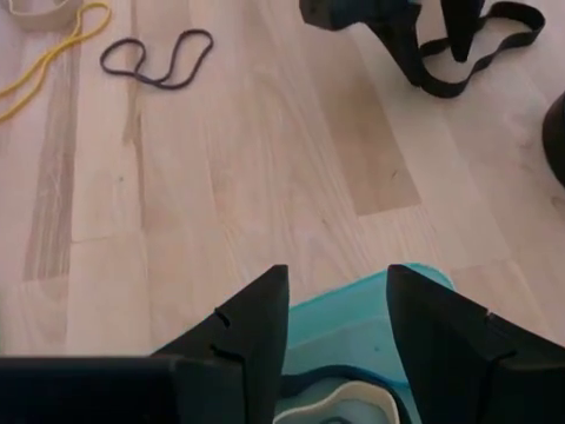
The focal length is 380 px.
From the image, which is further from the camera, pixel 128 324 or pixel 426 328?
pixel 128 324

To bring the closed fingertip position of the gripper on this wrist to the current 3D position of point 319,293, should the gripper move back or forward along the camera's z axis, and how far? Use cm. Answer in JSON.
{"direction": "forward", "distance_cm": 12.5}

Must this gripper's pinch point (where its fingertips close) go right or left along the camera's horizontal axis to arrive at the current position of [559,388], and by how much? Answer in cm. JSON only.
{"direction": "right", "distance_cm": 1.7}

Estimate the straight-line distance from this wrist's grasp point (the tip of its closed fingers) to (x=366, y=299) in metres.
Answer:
0.133

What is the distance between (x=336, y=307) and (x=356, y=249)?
41 mm

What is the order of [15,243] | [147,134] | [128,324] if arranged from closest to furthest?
[128,324] < [15,243] < [147,134]

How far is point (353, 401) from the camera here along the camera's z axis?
0.203 m

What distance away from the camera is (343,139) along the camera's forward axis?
0.288 m

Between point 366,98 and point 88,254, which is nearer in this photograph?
point 88,254

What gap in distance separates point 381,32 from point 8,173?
28.5cm

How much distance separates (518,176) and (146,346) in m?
0.278

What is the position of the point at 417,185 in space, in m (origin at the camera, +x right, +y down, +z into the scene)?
(0.097, -0.019, 0.270)

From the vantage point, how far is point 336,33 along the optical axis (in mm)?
344

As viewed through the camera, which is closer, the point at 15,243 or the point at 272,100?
the point at 15,243

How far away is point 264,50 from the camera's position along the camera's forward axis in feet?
1.090

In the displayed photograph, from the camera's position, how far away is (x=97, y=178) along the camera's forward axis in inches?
10.70

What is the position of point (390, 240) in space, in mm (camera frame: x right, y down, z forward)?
(71, 19, 250)

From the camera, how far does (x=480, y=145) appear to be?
286 millimetres

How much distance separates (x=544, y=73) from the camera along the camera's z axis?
0.323 meters

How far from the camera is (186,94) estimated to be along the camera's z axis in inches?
12.12

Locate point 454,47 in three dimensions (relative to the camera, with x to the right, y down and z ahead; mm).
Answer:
(142, -135, 307)

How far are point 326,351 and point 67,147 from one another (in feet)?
0.757

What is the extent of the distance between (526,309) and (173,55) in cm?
32.4

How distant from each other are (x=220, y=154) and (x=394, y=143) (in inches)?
5.15

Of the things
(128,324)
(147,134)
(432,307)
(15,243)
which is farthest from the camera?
(147,134)

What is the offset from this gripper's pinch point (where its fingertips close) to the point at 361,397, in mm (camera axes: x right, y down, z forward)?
(27, 81, 94)

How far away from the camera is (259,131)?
0.956ft
